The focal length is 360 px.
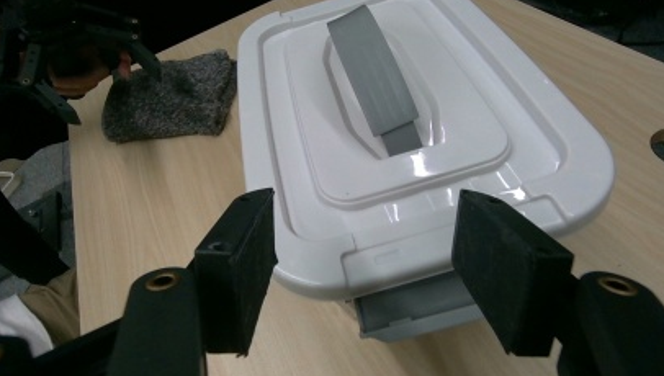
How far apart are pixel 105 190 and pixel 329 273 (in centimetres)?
36.1

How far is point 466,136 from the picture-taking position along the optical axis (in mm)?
176

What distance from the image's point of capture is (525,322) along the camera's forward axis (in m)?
0.072

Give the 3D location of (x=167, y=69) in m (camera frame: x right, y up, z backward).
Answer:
(-0.209, 0.151, -0.449)

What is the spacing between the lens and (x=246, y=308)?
0.247ft

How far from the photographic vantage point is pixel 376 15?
10.34 inches

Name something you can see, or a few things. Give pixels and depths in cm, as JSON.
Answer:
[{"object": "grey fold-down handle", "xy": [375, 69], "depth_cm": 18.1}, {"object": "grey latch", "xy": [408, 309], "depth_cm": 15.8}]

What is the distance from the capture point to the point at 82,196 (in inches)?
15.79

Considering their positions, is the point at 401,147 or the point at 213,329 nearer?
the point at 213,329

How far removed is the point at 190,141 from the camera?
0.422 meters

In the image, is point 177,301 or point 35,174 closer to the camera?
point 177,301

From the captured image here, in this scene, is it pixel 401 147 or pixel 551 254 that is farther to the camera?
pixel 401 147

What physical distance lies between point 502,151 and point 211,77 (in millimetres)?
380

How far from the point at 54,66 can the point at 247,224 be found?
0.426 m

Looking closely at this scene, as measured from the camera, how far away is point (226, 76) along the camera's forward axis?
0.446 meters

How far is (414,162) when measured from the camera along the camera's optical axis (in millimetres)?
174

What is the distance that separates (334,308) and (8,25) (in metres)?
0.388

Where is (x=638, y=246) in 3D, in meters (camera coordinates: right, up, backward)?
(0.224, -0.043, -0.259)
